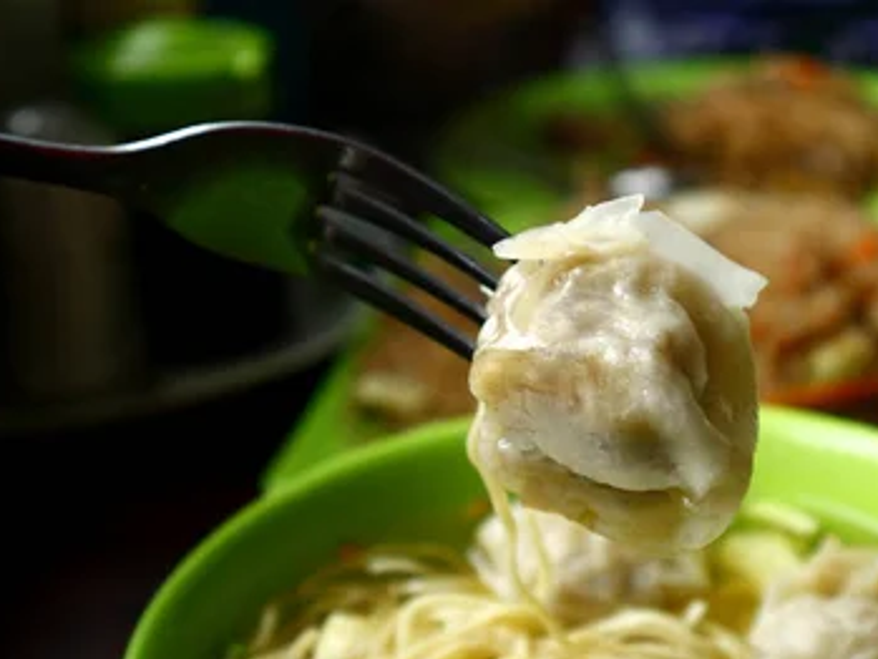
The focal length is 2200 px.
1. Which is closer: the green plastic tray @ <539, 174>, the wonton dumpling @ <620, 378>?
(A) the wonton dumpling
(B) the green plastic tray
A
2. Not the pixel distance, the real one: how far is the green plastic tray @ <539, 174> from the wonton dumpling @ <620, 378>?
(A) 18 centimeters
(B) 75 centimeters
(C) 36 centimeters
C
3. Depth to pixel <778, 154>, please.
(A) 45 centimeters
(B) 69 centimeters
B
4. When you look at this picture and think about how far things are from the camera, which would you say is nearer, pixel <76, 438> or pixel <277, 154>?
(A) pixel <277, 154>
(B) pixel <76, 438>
A
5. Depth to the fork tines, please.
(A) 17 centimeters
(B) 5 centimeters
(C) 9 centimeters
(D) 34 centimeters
D
